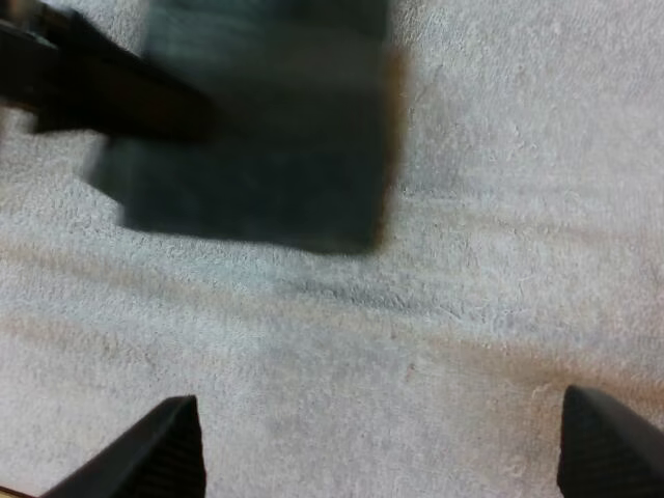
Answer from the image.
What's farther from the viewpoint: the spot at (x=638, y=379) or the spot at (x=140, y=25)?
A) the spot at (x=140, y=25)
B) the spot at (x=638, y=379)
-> A)
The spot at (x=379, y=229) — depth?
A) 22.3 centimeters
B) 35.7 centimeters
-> B)
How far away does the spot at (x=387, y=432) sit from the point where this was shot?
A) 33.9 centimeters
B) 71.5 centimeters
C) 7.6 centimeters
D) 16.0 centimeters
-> A)
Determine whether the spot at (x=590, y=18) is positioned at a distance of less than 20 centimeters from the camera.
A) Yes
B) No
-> B)
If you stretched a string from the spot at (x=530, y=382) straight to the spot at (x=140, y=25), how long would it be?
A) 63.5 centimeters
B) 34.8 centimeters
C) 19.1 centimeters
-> B)
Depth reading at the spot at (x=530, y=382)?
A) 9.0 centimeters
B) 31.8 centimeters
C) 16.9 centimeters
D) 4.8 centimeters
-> B)
